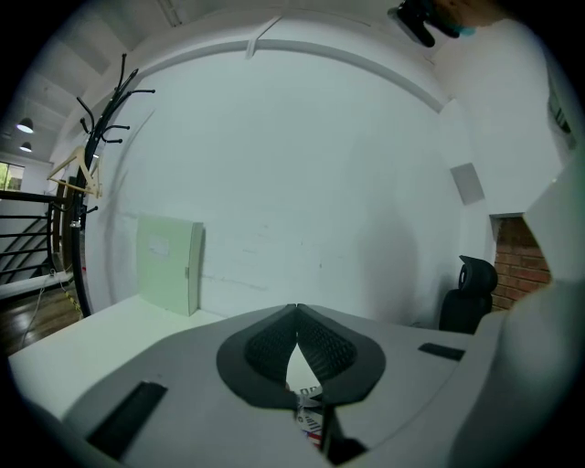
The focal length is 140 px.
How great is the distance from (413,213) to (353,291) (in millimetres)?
408

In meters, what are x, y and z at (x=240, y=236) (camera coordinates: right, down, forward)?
(-0.177, 0.004, 0.431)

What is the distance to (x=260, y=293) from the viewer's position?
43.7 centimetres

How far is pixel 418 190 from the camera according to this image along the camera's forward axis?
1.548 feet

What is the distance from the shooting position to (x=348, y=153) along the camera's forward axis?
0.449 metres

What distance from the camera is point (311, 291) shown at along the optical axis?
1.465 feet

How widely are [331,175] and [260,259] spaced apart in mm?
369

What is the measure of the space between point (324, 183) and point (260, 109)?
40.1 cm

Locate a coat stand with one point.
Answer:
(92, 143)

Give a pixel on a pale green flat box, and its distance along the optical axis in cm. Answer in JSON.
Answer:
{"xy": [169, 266], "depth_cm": 34.4}

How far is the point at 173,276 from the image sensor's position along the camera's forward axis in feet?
1.140

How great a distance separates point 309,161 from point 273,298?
48.3cm

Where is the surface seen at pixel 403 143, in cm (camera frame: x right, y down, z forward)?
(49.1, -41.6, 46.5)

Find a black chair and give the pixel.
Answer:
(468, 292)

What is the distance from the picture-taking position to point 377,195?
1.501 ft

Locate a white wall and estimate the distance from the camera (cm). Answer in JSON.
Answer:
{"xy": [302, 184], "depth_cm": 44.0}

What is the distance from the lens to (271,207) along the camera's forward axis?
436 mm

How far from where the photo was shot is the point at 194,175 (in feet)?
1.368
